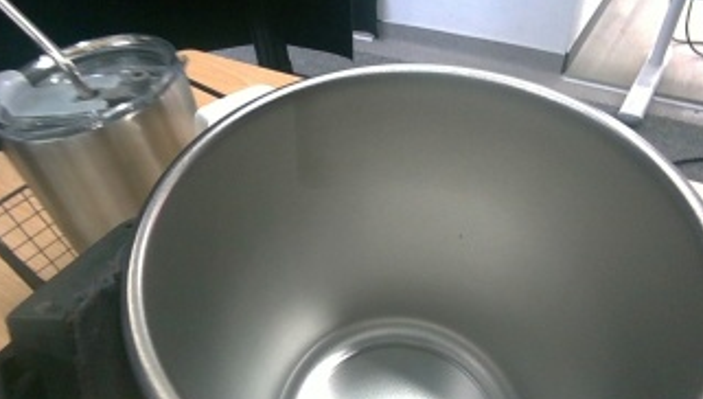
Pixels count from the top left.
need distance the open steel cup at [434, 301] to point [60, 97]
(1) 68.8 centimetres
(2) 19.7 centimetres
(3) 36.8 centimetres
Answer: 2
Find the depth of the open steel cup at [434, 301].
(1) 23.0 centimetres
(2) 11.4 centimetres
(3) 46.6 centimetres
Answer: 2
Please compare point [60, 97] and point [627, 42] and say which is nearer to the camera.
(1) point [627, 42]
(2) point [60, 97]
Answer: 2
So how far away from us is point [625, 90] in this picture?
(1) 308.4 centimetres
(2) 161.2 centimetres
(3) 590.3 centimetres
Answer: 2
